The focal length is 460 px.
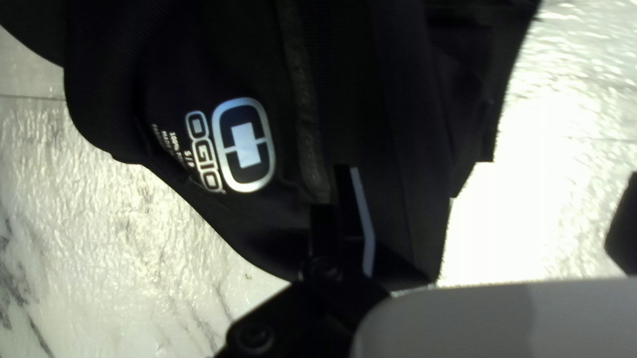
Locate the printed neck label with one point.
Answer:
[240,144]

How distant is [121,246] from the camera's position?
0.845 feet

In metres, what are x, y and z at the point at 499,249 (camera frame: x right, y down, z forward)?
(0.102, 0.040, 0.264)

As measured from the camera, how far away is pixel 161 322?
0.910ft

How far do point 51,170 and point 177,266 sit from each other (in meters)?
0.09

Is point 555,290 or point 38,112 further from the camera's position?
point 38,112

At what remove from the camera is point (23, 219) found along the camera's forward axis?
250 mm

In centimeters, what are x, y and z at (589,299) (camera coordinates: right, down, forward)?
(4.4, 2.0, 7.6)

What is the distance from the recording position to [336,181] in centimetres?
13.0

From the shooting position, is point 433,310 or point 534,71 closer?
point 433,310

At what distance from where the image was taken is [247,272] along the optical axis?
0.871 feet

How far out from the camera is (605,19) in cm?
22.3

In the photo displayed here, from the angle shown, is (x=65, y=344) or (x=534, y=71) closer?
(x=534, y=71)

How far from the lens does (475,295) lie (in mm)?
76

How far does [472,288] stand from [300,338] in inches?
1.43

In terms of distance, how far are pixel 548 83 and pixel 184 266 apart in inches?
8.54

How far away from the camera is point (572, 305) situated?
0.07 m
